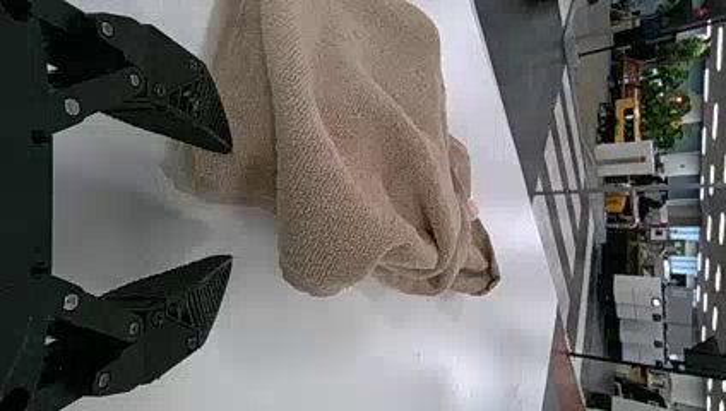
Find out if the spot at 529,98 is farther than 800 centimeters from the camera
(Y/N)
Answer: N.
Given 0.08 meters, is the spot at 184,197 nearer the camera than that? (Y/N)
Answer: N.
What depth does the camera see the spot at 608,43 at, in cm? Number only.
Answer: 776.2
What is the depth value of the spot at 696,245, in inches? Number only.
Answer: 288.7
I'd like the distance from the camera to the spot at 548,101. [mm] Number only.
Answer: 4616
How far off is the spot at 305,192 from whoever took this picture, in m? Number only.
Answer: 0.187
